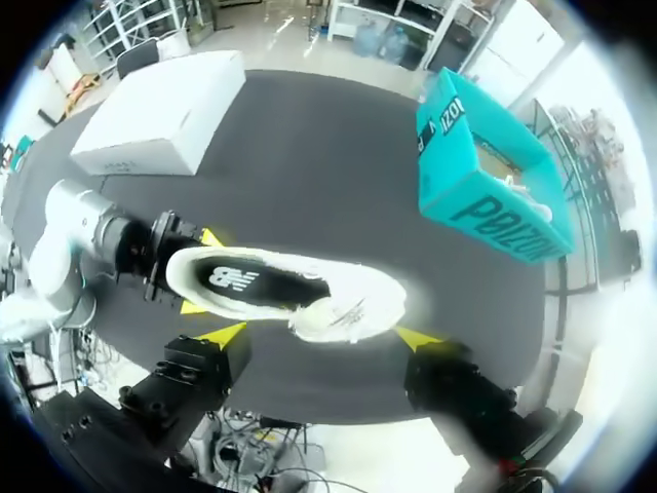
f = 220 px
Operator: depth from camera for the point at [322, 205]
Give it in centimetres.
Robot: roughly 33.0cm
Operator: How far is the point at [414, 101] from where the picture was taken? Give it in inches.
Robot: roughly 16.9in
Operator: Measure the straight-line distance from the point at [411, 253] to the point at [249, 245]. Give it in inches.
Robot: roughly 9.9in
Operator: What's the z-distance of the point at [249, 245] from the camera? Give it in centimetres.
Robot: roughly 30.4cm
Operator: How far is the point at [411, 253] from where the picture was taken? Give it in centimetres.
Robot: roughly 33.2cm
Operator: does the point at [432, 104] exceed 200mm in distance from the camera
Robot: yep
